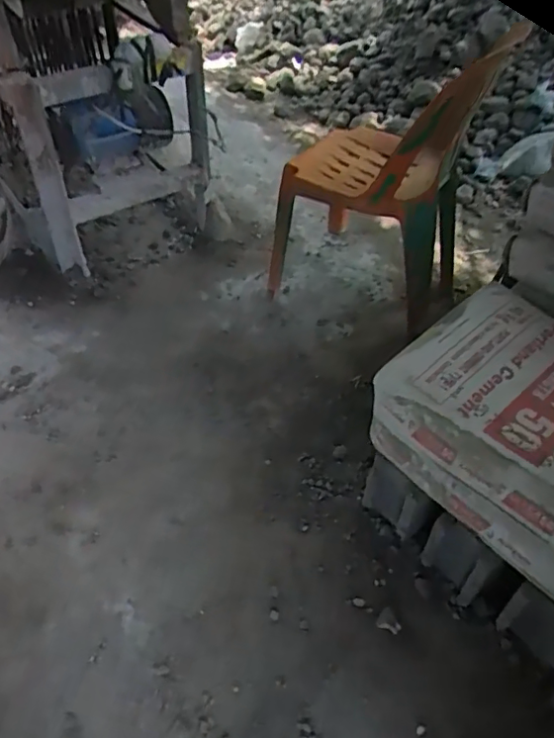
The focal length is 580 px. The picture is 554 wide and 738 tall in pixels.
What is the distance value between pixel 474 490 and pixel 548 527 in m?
0.125

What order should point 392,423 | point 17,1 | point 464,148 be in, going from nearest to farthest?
1. point 392,423
2. point 17,1
3. point 464,148

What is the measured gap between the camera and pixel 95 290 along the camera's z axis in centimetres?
183.9

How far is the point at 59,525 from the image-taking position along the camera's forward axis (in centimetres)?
124.8

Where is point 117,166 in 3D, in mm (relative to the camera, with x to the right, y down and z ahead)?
(-487, -617, 1773)

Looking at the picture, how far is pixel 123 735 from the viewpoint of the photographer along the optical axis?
0.994 metres

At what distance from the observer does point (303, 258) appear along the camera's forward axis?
6.664 ft

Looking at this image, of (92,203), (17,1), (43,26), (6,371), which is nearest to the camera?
(17,1)

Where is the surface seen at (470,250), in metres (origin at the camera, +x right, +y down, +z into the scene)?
(0.692, -0.423, 2.080)

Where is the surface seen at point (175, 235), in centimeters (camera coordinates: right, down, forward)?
(-36.2, -47.5, 207.8)

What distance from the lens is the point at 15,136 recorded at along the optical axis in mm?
2231

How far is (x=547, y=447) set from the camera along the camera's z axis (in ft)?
2.934

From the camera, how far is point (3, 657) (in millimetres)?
1064

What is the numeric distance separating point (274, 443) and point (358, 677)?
535 millimetres

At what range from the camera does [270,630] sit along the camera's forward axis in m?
1.097

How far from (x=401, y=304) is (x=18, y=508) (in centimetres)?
116.4

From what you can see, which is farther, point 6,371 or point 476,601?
point 6,371

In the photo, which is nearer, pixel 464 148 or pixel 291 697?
pixel 291 697

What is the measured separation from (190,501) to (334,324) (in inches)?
28.73

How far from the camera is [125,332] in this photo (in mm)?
1738

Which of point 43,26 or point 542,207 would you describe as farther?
point 43,26

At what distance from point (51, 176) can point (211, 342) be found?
0.659 metres

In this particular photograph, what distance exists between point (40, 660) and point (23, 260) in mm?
1295
